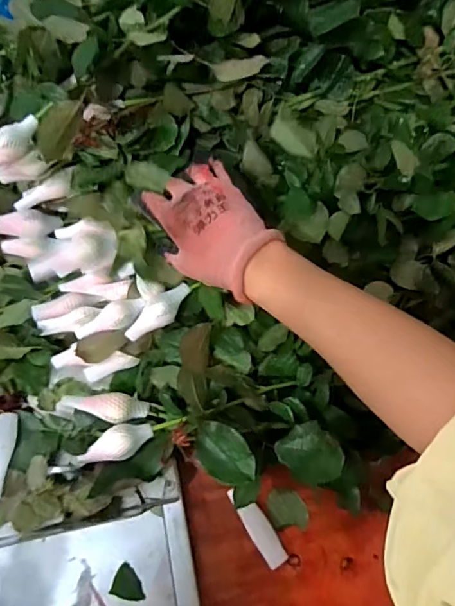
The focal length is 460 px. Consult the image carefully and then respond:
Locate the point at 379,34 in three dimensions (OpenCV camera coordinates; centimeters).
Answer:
(15.0, -26.5, 45.7)

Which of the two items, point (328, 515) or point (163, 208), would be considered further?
point (328, 515)

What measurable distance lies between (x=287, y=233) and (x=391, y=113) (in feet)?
0.67

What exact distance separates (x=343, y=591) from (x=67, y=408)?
1.151 feet

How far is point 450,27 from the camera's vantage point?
53.4 centimetres

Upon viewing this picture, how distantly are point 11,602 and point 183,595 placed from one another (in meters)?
0.17

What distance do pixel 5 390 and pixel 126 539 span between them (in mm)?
216

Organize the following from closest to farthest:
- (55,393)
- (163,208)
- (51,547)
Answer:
(163,208) < (51,547) < (55,393)

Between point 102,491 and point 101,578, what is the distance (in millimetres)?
87

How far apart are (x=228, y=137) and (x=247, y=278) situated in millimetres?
240

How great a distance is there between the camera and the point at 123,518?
0.49 metres

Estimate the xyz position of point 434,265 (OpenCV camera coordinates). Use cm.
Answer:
(22.2, -4.0, 50.0)

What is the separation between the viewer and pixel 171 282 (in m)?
0.47

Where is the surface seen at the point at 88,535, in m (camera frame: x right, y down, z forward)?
(-0.144, 0.241, 0.481)

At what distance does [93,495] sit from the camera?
0.47 meters

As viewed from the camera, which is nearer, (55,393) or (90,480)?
(90,480)

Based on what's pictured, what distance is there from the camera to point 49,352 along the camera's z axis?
21.81 inches

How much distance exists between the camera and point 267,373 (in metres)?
0.56

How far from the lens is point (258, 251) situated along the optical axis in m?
0.37

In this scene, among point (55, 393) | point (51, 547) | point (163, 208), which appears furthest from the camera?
point (55, 393)

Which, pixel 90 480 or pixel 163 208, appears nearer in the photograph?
pixel 163 208

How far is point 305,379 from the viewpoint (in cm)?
52.5

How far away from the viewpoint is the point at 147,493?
492mm
